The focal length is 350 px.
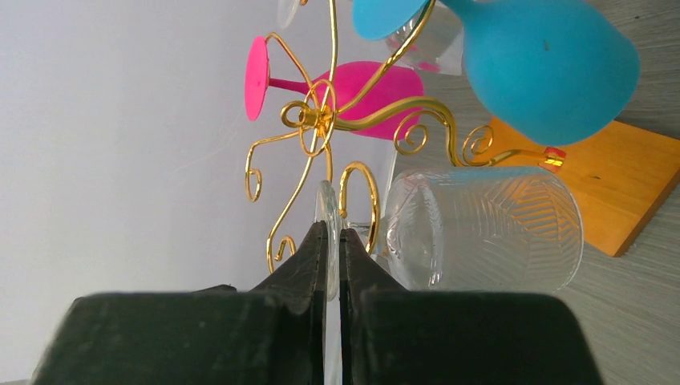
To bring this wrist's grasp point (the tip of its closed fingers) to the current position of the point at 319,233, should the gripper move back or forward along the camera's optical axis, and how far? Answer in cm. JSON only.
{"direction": "back", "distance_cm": 2.0}

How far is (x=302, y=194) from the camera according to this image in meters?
0.717

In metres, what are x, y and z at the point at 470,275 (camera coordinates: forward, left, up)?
(0.146, -0.054, -0.035)

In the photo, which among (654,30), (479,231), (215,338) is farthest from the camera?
(654,30)

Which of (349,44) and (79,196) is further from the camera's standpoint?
(349,44)

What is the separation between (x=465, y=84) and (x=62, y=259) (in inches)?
27.57

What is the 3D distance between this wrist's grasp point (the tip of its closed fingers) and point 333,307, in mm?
51

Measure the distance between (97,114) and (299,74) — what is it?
0.340 meters

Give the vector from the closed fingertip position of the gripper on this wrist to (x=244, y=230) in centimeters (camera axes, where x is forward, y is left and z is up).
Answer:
(52.8, 18.7, -5.5)

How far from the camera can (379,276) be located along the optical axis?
0.089m

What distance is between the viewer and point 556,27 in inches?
7.39

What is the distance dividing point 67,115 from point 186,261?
30.0 centimetres

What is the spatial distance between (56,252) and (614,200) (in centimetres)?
75.3

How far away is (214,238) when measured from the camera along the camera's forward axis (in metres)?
0.653

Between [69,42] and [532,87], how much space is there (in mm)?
604

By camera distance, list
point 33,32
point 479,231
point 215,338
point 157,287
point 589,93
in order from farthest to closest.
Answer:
1. point 157,287
2. point 33,32
3. point 589,93
4. point 479,231
5. point 215,338

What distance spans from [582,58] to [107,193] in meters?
0.637

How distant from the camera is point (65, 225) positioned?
53.9cm

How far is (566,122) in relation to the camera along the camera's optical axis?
0.213 m

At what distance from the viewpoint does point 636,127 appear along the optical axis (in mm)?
328

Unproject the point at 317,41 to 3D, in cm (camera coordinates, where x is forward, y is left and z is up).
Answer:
(66.4, 4.7, 29.2)

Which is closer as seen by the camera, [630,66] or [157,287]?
[630,66]

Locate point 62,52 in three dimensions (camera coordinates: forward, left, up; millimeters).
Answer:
(494, 403, 203)

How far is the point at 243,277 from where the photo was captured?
69.5 cm

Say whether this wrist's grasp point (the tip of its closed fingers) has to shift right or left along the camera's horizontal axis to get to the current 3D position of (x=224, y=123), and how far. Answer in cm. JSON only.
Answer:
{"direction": "left", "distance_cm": 20.8}

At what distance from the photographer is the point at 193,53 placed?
573 millimetres

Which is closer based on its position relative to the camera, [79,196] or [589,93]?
[589,93]
